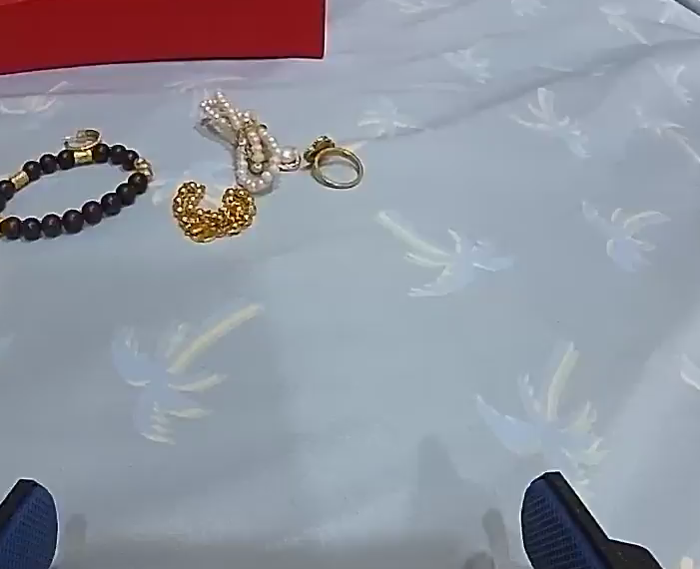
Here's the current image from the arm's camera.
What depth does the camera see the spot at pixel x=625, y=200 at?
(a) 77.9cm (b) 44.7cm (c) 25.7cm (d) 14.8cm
(c) 25.7cm

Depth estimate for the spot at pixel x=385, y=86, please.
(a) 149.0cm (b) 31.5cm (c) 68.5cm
(b) 31.5cm

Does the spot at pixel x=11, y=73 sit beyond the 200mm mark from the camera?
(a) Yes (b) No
(a) Yes

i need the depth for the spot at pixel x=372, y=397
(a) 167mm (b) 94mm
(a) 167mm

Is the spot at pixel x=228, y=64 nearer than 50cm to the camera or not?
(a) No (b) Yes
(b) Yes

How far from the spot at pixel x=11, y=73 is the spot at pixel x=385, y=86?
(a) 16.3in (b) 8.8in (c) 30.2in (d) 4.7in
(b) 8.8in

